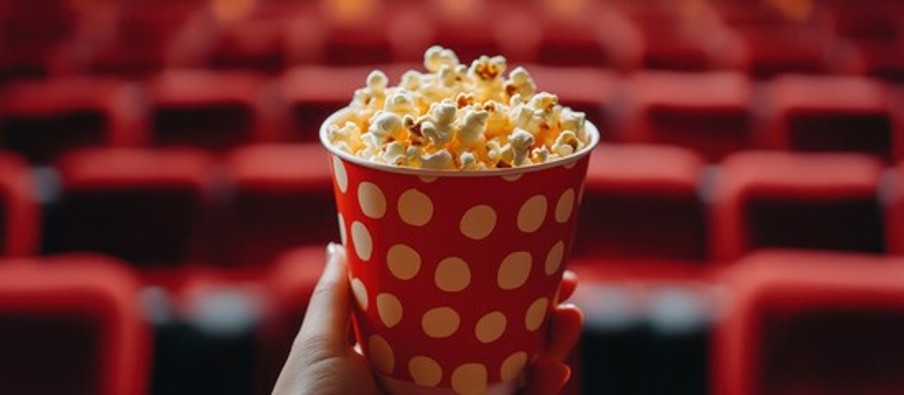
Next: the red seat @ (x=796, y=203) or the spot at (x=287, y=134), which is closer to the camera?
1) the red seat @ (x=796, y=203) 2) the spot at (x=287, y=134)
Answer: 1
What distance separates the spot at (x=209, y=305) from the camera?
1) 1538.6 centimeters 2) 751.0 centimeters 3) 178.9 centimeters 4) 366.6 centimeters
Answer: 4
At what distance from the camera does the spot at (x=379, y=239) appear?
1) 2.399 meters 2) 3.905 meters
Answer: 1
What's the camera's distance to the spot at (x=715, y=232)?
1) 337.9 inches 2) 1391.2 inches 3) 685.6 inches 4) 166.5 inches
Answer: 4
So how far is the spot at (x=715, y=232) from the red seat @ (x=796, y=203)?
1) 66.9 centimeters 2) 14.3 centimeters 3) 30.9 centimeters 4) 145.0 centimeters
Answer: 3
